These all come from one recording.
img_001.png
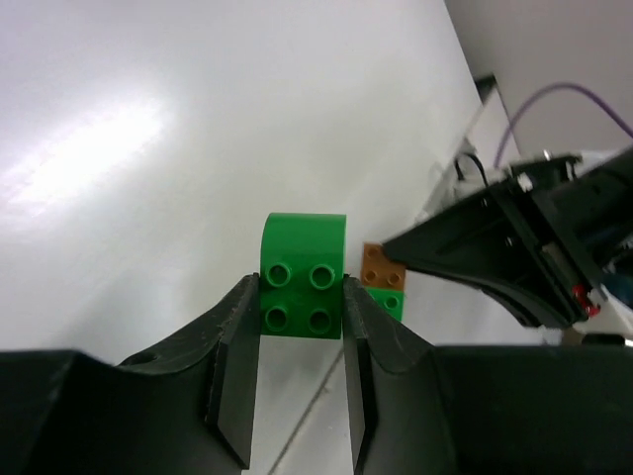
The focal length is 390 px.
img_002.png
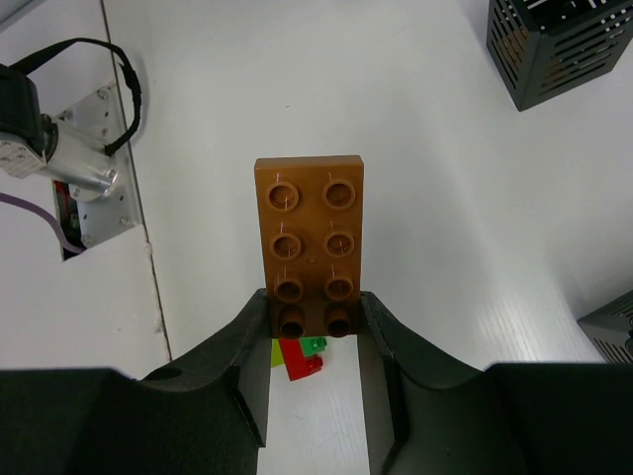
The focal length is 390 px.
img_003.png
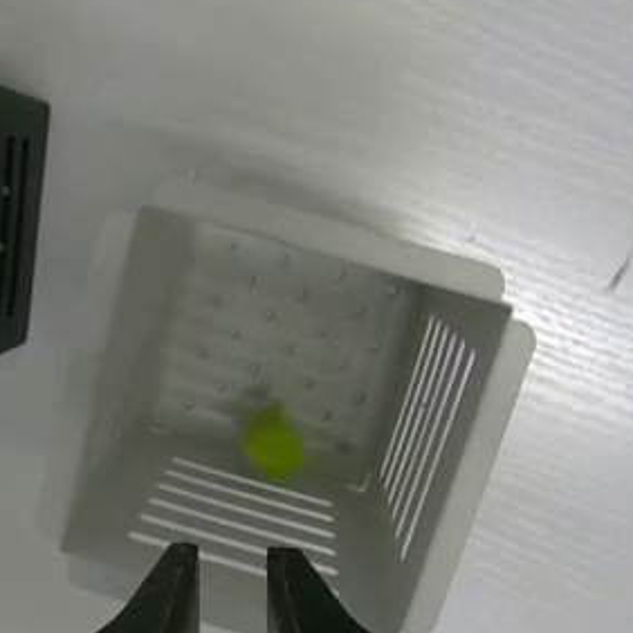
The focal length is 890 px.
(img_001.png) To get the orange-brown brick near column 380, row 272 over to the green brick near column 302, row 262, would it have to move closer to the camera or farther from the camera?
closer
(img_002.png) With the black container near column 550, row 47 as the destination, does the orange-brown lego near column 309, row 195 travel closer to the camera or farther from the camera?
farther
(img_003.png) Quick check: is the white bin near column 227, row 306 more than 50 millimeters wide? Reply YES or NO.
YES
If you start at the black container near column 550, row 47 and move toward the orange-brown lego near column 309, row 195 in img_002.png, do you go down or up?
down
